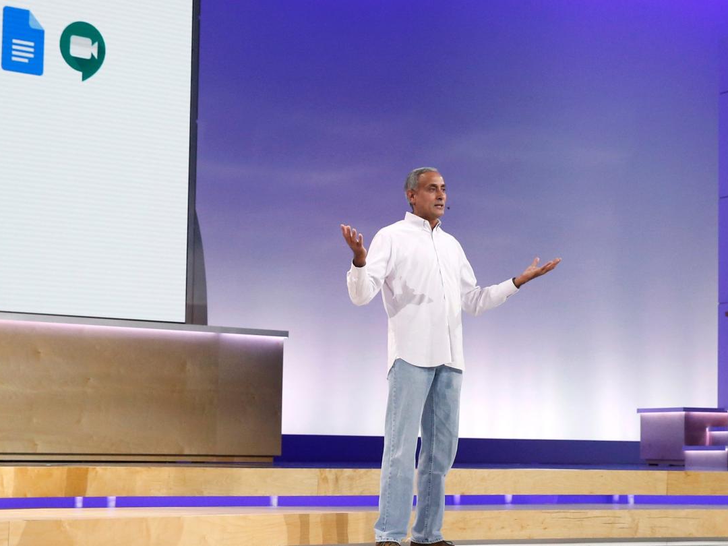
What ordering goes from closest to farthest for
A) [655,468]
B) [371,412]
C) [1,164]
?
[1,164] < [655,468] < [371,412]

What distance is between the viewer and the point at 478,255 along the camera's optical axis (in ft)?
61.2

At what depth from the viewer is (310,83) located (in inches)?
702

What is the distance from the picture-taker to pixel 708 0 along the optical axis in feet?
69.3

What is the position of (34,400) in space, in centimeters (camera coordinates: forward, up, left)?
(1022, -62, 159)

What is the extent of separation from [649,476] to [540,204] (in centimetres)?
917

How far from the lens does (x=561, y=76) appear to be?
19.8 metres

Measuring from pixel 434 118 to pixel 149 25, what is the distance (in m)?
7.94

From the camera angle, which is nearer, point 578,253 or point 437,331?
point 437,331

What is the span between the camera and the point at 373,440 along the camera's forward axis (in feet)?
55.1

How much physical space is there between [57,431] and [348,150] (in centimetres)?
797

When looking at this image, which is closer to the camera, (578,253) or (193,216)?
(193,216)

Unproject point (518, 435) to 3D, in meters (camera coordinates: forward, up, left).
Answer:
(18.51, -1.42, -1.35)

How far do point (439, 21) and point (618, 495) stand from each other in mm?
9379

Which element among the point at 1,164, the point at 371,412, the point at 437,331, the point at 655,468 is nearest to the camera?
the point at 437,331

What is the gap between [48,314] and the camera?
10276 millimetres

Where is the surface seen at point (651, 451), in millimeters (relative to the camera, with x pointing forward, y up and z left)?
(17771, -1500, -2409)

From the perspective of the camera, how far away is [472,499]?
1015 centimetres

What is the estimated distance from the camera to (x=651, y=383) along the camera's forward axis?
19836 mm

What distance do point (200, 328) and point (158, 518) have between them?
3488 millimetres

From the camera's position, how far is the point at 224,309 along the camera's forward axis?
16663mm

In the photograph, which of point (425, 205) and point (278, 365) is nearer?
point (425, 205)

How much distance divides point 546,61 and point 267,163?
3.67m
